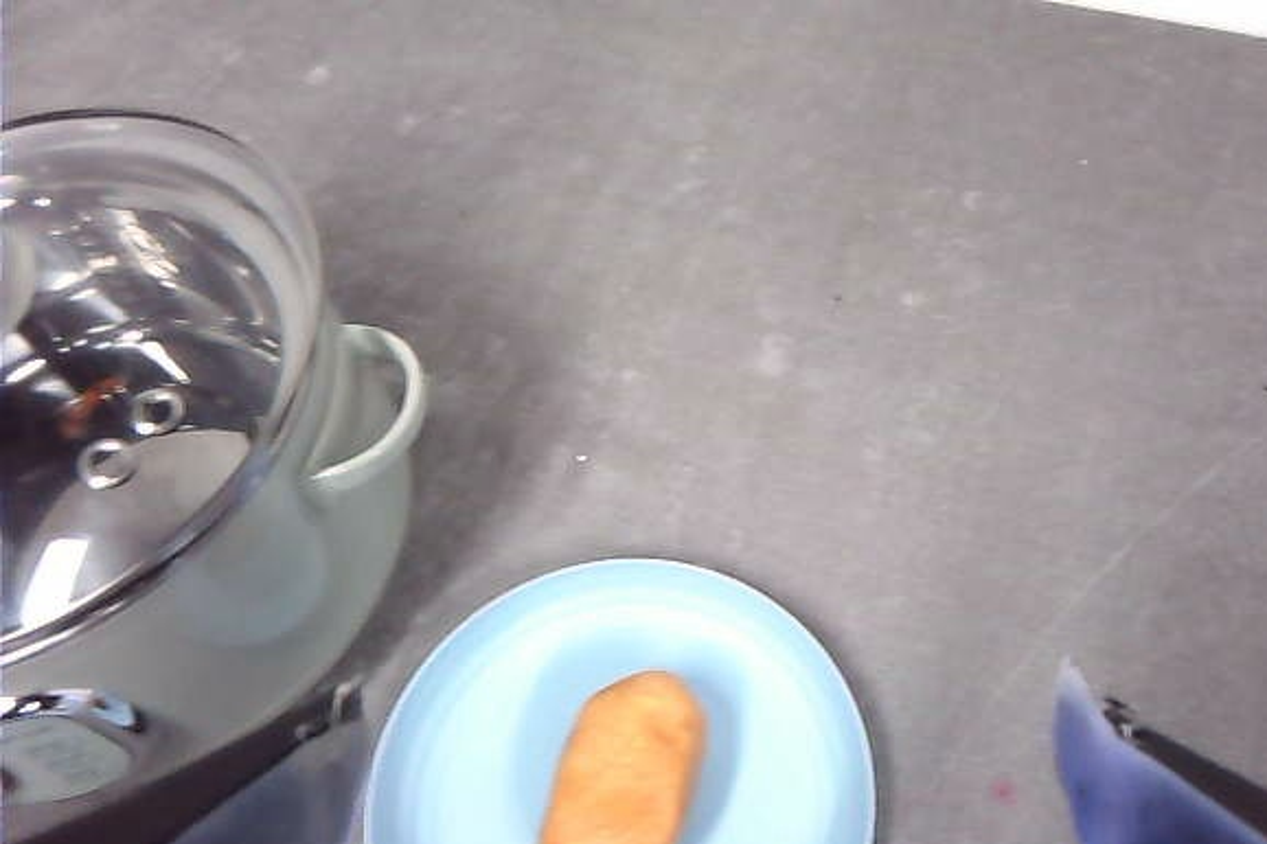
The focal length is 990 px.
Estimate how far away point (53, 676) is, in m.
0.314
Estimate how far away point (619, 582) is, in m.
0.440
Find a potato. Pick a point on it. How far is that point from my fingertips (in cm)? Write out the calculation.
Where the fingertips would meet: at (717, 713), depth ≈ 13.4 cm
Potato: at (621, 790), depth ≈ 35.6 cm
Forward = object depth - fingertip depth = 35.6 - 13.4 = 22.2 cm
Right of the fingertips ≈ -3.5 cm
Down from the fingertips ≈ 7.1 cm
Distance = sqrt(forward^2 + right^2 + down^2) = sqrt(22.2^2 + (-3.5)^2 + 7.1^2) = 23.6 cm
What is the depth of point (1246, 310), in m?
0.529
